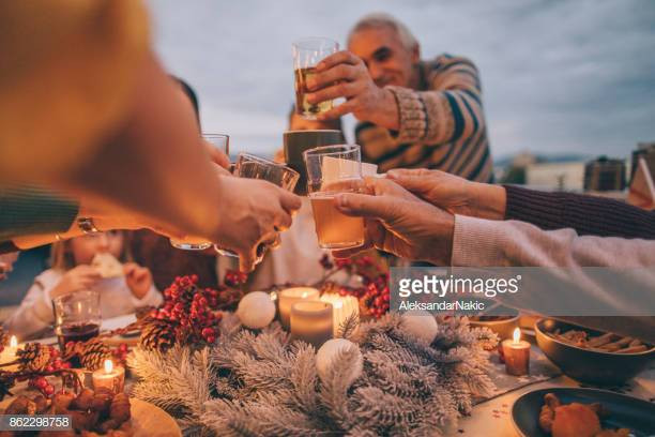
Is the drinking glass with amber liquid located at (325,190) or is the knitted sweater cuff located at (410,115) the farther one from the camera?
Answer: knitted sweater cuff
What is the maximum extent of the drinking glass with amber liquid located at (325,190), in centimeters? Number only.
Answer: 12.8
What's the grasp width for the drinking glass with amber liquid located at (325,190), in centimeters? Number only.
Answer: 6.9
